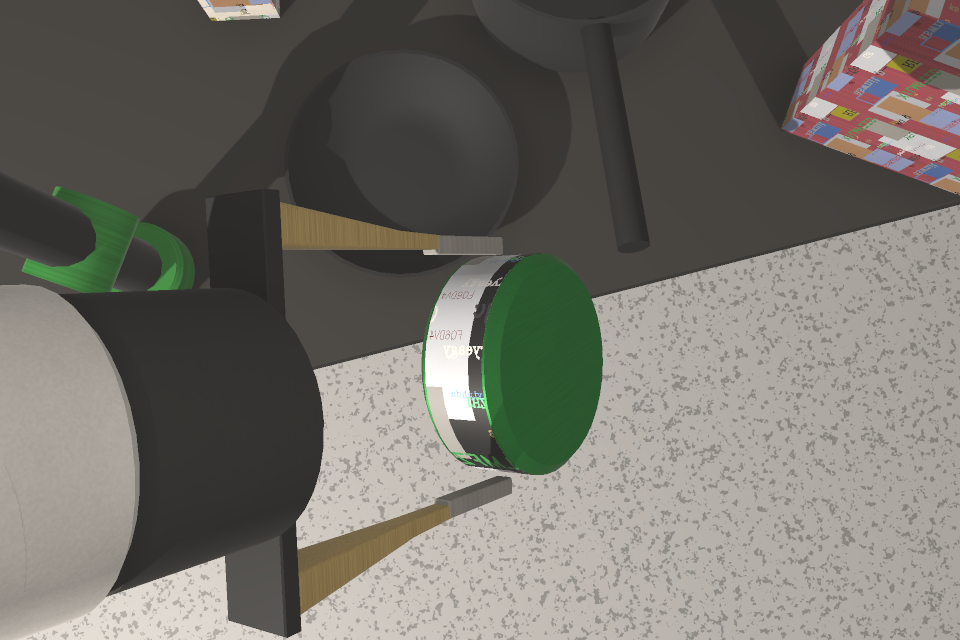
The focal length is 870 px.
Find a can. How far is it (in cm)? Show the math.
Position in the image: (513, 363)
Opposite edges: (512, 255), (512, 472)
Size in pixels = 472 - 255 = 217 px
True size ≈ 8.0 cm
Distance = focal length * true size / size in pixels = 870 * 8.0 / 217 = 32.1 cm
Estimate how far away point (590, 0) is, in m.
0.712
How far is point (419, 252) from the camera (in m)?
0.679
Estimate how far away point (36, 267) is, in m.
0.542
